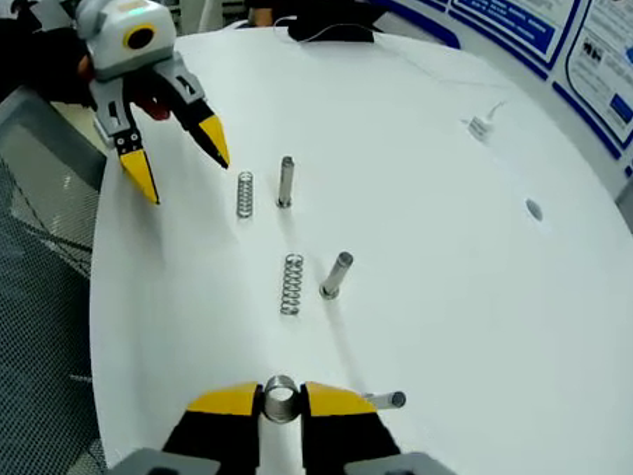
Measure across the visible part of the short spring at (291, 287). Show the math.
Real size ≈ 5.3 cm
Opposite edges: (289, 314), (294, 254)
Size in the image = √((294 − 289)² + (314 − 254)²) = 60 px
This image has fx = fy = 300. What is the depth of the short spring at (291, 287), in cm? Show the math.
Depth = focal length × real size / size in the image = 300 × 5.3 / 60 = 26.5 cm
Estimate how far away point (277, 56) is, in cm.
50.4
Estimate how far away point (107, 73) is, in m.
0.19
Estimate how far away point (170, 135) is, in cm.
35.2
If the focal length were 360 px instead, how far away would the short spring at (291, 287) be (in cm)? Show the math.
Depth = focal length × real size / size in the image = 360 × 5.3 / 60 = 31.8 cm
